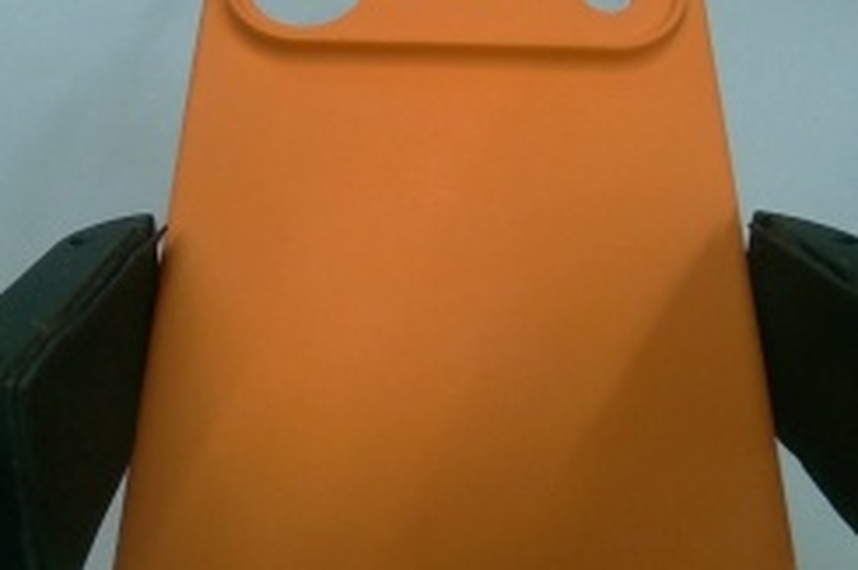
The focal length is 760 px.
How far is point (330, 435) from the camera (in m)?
0.08
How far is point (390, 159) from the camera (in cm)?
9.1
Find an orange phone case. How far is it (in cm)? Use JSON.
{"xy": [457, 442], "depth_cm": 7.8}
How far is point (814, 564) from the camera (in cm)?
14.8
